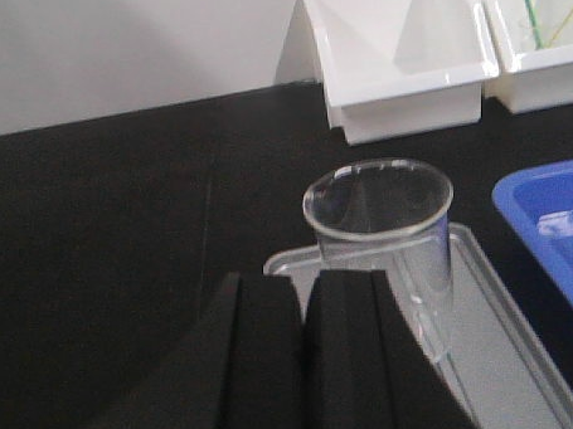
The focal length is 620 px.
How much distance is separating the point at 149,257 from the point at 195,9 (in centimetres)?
36.0

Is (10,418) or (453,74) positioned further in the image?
(453,74)

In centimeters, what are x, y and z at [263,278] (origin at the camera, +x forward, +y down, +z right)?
(11.3, 1.1, -0.4)

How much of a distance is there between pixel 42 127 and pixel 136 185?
0.258 m

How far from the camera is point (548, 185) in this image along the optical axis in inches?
16.84

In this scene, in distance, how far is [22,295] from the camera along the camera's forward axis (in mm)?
473

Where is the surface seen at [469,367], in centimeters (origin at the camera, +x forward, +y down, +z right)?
(33.7, 8.1, 9.7)

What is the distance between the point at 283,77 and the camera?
2.510 ft

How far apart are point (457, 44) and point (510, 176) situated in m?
0.216

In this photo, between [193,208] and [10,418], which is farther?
[193,208]

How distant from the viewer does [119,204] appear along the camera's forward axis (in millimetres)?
568

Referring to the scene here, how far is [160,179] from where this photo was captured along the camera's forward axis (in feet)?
1.961

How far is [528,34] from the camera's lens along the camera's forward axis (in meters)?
0.725

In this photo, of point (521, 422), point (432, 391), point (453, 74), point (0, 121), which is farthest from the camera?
point (0, 121)

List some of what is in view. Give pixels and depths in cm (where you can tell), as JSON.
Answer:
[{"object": "wide glass beaker", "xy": [383, 232]}, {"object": "grey tray", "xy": [523, 393], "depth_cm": 31.7}]

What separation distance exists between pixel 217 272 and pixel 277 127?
0.802ft

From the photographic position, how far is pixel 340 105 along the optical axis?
538mm

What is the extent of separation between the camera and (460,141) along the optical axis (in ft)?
1.850
